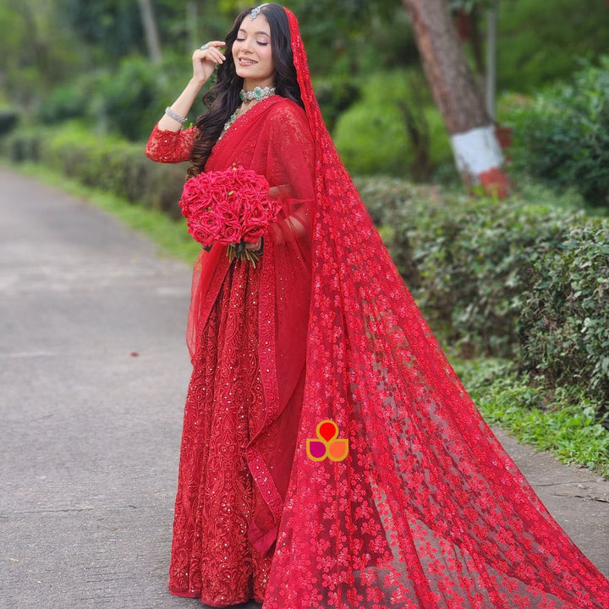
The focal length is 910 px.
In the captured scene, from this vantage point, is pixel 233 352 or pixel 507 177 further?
pixel 507 177

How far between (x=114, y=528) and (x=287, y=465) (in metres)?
1.06

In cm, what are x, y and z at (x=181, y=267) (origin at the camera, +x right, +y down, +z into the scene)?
(-144, -43, 1062)

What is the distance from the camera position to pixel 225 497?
3082 mm

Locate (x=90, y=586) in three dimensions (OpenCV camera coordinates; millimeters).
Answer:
(-768, 1014, 3262)

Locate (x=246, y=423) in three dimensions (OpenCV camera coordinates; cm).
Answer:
(-20, 41, 313)

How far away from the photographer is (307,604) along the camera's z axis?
2.81m

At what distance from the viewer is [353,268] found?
3045mm

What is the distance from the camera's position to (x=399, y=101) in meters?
13.0

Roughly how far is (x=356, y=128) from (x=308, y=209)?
44.7 feet

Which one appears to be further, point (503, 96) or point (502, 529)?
point (503, 96)

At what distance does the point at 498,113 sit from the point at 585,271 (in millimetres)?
11240

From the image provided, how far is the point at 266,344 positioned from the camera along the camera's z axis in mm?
3096

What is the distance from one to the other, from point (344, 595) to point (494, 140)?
6.43 metres

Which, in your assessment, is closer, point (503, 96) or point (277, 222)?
point (277, 222)

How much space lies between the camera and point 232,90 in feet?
10.7

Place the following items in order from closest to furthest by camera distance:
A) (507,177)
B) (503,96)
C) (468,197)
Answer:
(468,197) → (507,177) → (503,96)

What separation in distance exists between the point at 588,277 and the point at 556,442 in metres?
0.85

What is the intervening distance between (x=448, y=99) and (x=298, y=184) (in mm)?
5874

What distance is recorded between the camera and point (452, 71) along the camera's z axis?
845 cm

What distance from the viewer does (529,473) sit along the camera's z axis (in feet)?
14.2

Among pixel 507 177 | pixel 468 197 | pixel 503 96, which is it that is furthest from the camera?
pixel 503 96

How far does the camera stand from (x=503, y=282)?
18.3ft
